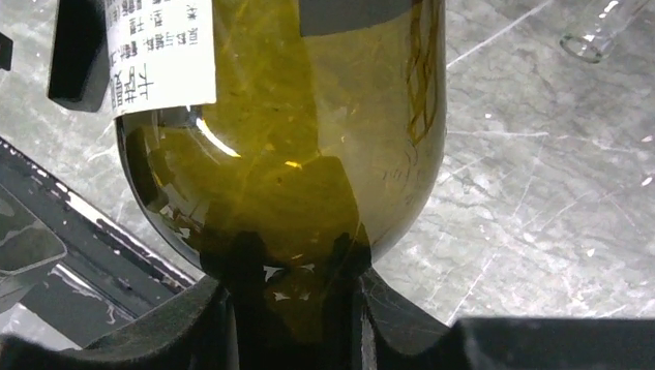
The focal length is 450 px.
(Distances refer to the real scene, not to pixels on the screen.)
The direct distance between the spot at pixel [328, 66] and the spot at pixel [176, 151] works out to 1.2 inches.
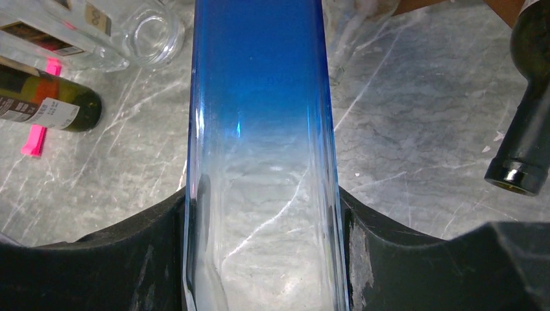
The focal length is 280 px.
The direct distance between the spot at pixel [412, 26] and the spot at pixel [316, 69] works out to 9.3 inches.
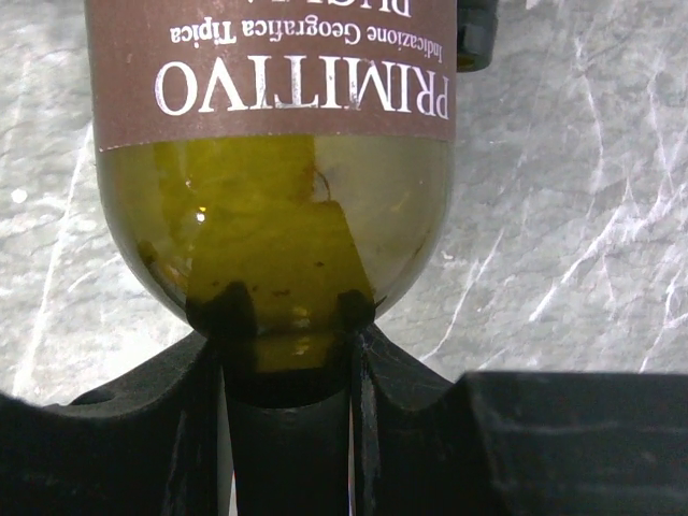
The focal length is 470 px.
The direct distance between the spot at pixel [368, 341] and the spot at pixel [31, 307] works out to 9.4 inches.
